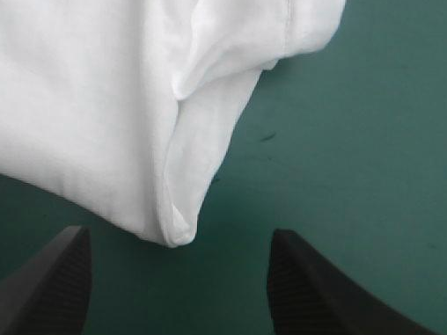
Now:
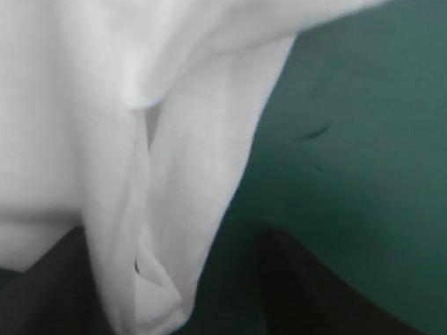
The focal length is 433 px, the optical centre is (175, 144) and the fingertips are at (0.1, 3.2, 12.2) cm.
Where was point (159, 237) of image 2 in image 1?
[176, 187]
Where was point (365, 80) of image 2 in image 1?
[296, 109]
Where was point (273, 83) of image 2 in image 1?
[244, 104]
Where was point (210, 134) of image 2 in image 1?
[209, 129]
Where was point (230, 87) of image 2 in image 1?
[221, 101]
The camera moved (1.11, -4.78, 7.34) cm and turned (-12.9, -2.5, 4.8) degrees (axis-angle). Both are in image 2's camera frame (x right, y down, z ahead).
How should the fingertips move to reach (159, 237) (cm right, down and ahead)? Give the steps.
In image 1: (176, 187)
Lens distortion: small
Without the rotation = (176, 187) rotated by (12.9, 2.5, -4.8) degrees = (194, 88)
Shift in y = 88 - 237 = -149 px
Pixels from centre = 88 - 144 = -56 px
Depth = (focal length * move down - pixels from centre * move ahead) / shift = (433 * (-4.78) - (-56) * 7.34) / (-149) = (-2069.74 - (-411.04)) / (-149) = -1658.7 / (-149) = 11.1 cm
Right of the camera = (x - centre x) * depth / focal length = (159 - 175) * 11.1 / 433 = -0.4 cm
Down from the camera = (y - centre y) * depth / focal length = (237 - 144) * 11.1 / 433 = 2.4 cm
Offset = (right, down, depth) - fingertips = (-0.4, 2.4, 11.1) - (0.1, 3.2, 12.2) = (-0.5, -0.8, -1.1) cm
Would closing now pinch that exact spot? maybe
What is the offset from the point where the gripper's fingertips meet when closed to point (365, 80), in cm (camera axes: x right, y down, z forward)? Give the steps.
In image 1: (296, 109)
Lens distortion: small
Without the rotation = (296, 109) rotated by (12.9, 2.5, -4.8) degrees = (315, -6)
Shift in y = -6 - 80 = -86 px
Pixels from centre = -6 - 144 = -150 px
Depth = (focal length * move down - pixels from centre * move ahead) / shift = (433 * (-4.78) - (-150) * 7.34) / (-86) = (-2069.74 - (-1101)) / (-86) = -968.74 / (-86) = 11.3 cm
Right of the camera = (x - centre x) * depth / focal length = (365 - 175) * 11.3 / 433 = 5.0 cm
Down from the camera = (y - centre y) * depth / focal length = (80 - 144) * 11.3 / 433 = -1.7 cm
Offset = (right, down, depth) - fingertips = (5.0, -1.7, 11.3) - (0.1, 3.2, 12.2) = (4.9, -4.9, -0.9) cm
Would closing now pinch that exact spot? no
